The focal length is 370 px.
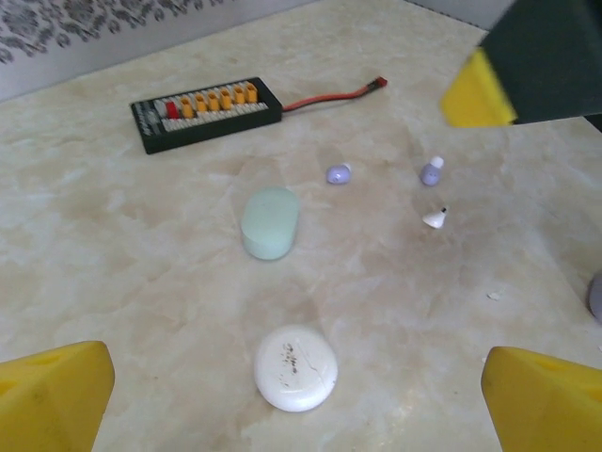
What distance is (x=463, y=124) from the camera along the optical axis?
0.17m

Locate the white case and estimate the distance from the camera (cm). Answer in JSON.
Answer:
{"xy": [294, 366], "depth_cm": 20.7}

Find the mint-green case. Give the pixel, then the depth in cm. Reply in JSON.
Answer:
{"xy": [271, 221], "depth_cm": 27.1}

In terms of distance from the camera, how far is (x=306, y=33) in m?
0.54

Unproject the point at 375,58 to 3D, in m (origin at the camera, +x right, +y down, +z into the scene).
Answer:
(0.110, -0.230, 0.498)

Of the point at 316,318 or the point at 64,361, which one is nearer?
the point at 64,361

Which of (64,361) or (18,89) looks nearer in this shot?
(64,361)

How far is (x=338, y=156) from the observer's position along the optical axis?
0.36 meters

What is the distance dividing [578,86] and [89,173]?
351mm

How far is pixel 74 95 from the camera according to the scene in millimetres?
413

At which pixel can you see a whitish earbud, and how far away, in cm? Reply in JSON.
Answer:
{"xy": [435, 218], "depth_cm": 29.7}

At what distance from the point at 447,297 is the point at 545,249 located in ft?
0.34

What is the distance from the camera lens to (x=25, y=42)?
0.39 meters

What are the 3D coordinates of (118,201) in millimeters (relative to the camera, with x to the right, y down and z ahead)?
(-149, -23, 312)

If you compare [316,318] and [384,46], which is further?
[384,46]

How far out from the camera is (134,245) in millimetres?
284

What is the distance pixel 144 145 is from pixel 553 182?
38.8 cm

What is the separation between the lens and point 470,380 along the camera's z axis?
0.743ft

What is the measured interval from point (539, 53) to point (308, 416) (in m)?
0.20

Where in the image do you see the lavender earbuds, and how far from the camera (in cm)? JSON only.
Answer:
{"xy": [338, 174], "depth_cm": 32.7}

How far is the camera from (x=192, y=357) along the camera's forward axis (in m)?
0.23
